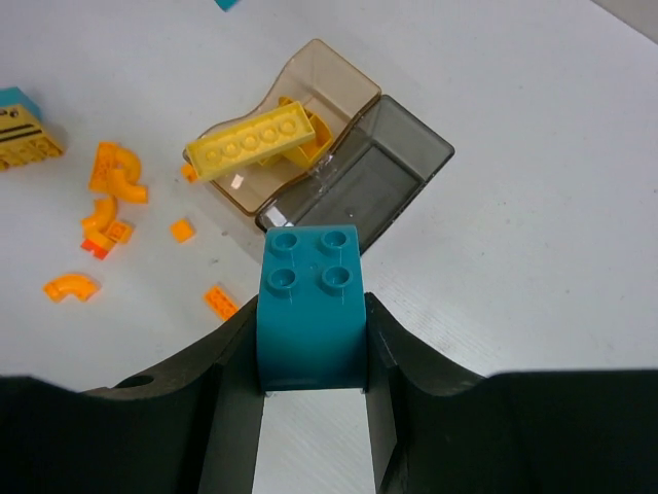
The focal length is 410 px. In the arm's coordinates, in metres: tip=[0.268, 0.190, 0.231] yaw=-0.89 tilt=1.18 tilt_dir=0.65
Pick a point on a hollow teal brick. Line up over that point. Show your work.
Hollow teal brick: at (312, 304)
Where the gripper would land: (316, 302)
Error right in the picture ≈ -0.002 m
Error up in the picture ≈ -0.006 m
Picture right, in the arm's axes = (cos(yaw), sin(yaw)) = (cos(-0.89), sin(-0.89)) = (0.629, -0.777)
Picture up, in the arm's axes = (-sin(yaw), cos(yaw)) = (0.777, 0.629)
Move = error right × picture right + error up × picture up = -0.002 × (0.629, -0.777) + (-0.006) × (0.777, 0.629) = (-0.006, -0.002) m
Target = tip + move = (0.268, 0.190) + (-0.006, -0.002) = (0.262, 0.188) m
Distance to move = √((-0.006)² + (-0.002)²) = 0.006 m
Lined up already (within 0.02 m)? 0.006 < 0.02, so yes
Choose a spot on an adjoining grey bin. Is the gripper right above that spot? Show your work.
Adjoining grey bin: at (389, 156)
Where the gripper would land: (316, 302)
Error right in the picture ≈ 0.077 m
Error up in the picture ≈ 0.182 m
Picture right, in the arm's axes = (cos(yaw), sin(yaw)) = (cos(-0.89), sin(-0.89)) = (0.629, -0.777)
Picture up, in the arm's axes = (-sin(yaw), cos(yaw)) = (0.777, 0.629)
Move = error right × picture right + error up × picture up = 0.077 × (0.629, -0.777) + 0.182 × (0.777, 0.629) = (0.190, 0.055) m
Target = tip + move = (0.268, 0.190) + (0.190, 0.055) = (0.458, 0.245) m
Distance to move = √(0.190² + 0.055²) = 0.198 m
Lined up (within 0.02 m)? 0.198 ≥ 0.02, so no
